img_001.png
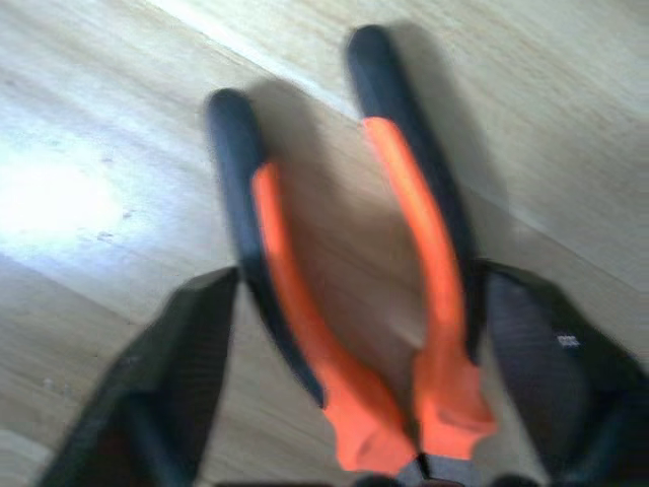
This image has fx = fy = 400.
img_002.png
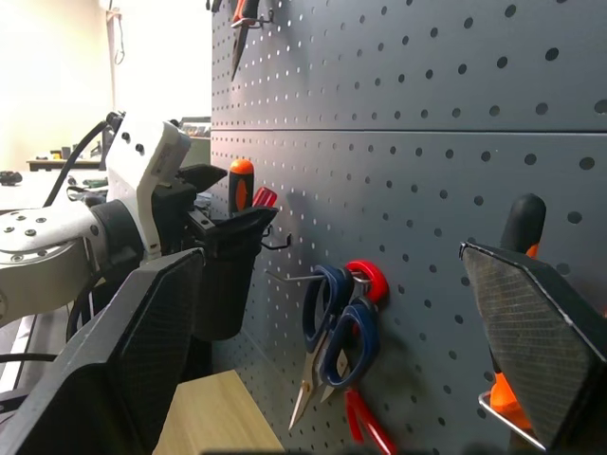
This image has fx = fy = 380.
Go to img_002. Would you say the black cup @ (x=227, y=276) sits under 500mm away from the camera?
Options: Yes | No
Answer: Yes
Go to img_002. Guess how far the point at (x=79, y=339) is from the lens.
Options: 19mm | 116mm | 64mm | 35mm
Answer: 64mm
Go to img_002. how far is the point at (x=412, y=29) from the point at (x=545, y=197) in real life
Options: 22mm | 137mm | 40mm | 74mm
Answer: 137mm
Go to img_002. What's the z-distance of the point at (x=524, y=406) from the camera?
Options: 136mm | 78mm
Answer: 78mm
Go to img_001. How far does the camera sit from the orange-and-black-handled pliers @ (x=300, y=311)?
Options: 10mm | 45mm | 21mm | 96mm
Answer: 96mm
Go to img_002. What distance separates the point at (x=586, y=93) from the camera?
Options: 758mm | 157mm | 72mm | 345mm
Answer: 157mm
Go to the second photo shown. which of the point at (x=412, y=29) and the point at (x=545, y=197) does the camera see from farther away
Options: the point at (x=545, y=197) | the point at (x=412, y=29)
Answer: the point at (x=412, y=29)
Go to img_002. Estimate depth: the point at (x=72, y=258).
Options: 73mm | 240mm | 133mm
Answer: 240mm
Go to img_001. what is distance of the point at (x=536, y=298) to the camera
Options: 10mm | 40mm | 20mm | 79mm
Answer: 79mm
